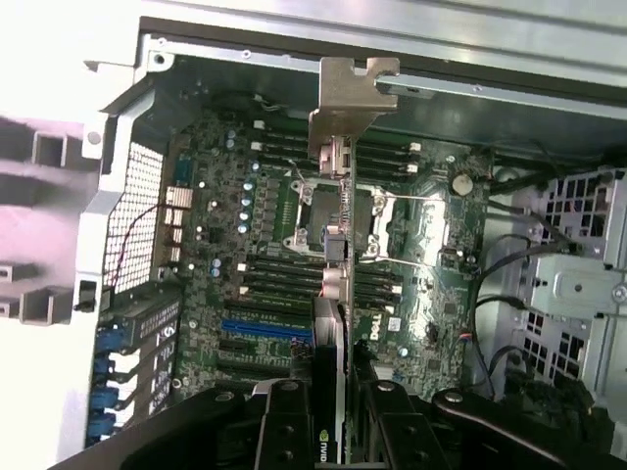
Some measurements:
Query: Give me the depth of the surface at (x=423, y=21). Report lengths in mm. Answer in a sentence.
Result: The distance between the lens and the surface at (x=423, y=21) is 387 millimetres.
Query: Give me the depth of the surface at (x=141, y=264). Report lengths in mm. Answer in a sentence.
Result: The distance between the lens and the surface at (x=141, y=264) is 319 millimetres.
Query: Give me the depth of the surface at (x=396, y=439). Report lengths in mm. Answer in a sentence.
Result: The distance between the lens and the surface at (x=396, y=439) is 80 millimetres.
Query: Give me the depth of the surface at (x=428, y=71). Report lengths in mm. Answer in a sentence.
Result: The distance between the lens and the surface at (x=428, y=71) is 224 millimetres.
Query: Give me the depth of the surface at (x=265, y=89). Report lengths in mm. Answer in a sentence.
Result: The distance between the lens and the surface at (x=265, y=89) is 293 millimetres.
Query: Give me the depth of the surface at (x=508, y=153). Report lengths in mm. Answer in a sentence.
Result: The distance between the lens and the surface at (x=508, y=153) is 378 millimetres.
